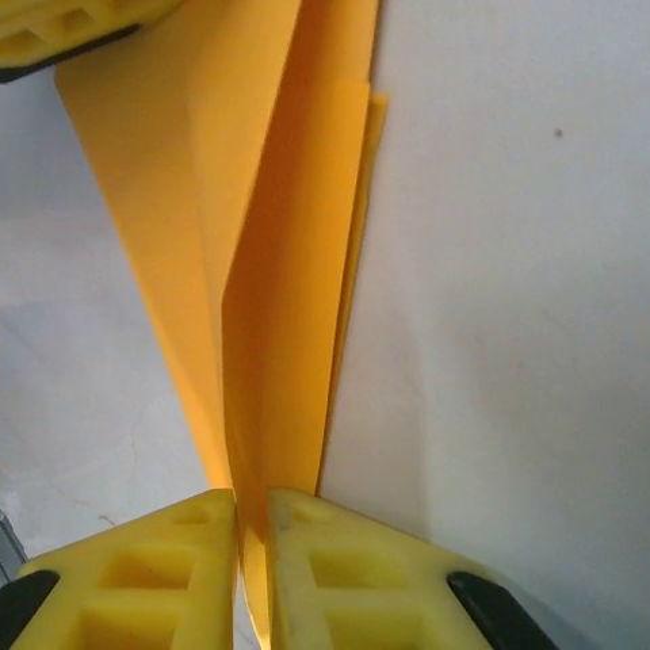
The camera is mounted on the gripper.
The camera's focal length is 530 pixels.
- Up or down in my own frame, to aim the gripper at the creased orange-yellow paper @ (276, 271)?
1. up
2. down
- 1
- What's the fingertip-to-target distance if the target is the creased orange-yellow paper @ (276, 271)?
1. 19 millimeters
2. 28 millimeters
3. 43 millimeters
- 3
